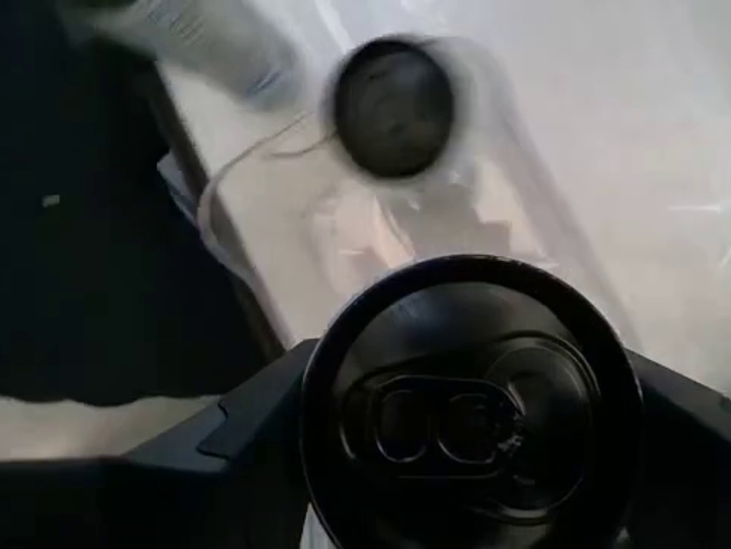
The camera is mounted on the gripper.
1. So which is further, pixel (229, 226) or pixel (558, 510)?
Pixel (229, 226)
2. Is pixel (506, 133) at less than 60 cm from the camera? Yes or no?
Yes
3. How far would I have to move to get from pixel (229, 226) to pixel (114, 122) in a straight line? A rough figure will do.
15 cm
4. distance camera pixel (2, 121)
A rough figure will do.
47 cm
